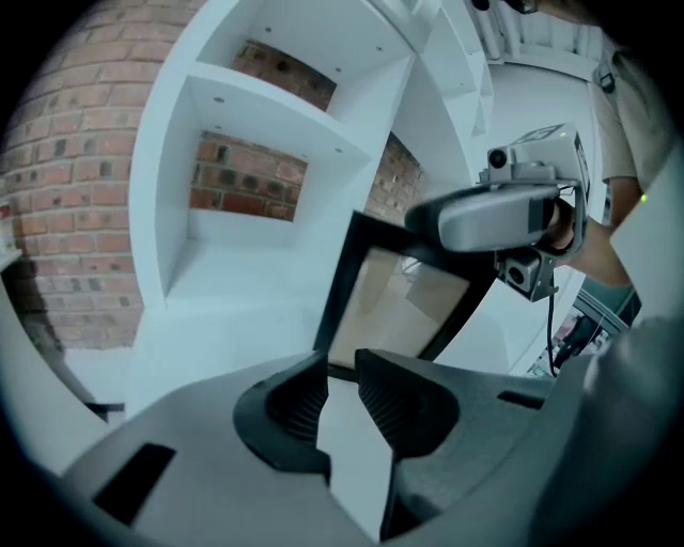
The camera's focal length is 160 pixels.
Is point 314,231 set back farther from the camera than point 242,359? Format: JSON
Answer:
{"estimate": true}
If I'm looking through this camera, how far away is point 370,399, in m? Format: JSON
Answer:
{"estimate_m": 0.086}
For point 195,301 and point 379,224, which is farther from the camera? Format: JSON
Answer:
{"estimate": "point 195,301"}
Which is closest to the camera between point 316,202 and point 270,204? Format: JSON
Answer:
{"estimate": "point 316,202"}
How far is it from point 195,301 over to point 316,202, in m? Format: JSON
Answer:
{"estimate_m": 0.289}
